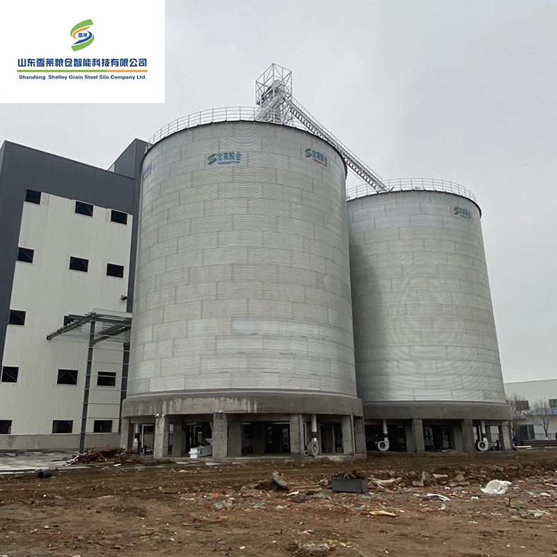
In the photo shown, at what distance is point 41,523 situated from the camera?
39.7ft

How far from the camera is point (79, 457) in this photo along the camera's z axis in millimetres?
27953

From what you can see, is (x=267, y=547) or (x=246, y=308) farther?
(x=246, y=308)

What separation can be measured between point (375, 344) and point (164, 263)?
17.6 metres

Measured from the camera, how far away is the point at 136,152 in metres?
52.3

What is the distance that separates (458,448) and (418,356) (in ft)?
22.9

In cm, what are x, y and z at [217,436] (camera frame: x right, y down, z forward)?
(-310, 807, 2686)

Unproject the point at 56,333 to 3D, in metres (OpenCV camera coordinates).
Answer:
(-17.72, 4.37, 42.12)

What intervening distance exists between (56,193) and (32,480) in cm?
3222

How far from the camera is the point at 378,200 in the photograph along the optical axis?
4341 centimetres

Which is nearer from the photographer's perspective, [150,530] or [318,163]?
[150,530]

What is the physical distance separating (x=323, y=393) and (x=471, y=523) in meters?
17.4

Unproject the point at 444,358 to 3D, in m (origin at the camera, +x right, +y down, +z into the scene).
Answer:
(12.26, 5.89, 38.94)

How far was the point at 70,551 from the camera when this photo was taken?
964cm

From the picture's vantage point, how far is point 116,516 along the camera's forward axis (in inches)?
516

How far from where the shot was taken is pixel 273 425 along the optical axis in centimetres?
3353

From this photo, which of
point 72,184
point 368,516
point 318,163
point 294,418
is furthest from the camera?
point 72,184

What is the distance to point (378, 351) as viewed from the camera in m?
40.0

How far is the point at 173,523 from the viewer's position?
12.4 metres

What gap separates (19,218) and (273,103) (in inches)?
934

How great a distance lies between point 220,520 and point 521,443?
61.0 meters

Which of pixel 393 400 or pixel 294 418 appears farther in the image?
pixel 393 400

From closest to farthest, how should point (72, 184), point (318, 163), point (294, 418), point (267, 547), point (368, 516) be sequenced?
point (267, 547)
point (368, 516)
point (294, 418)
point (318, 163)
point (72, 184)
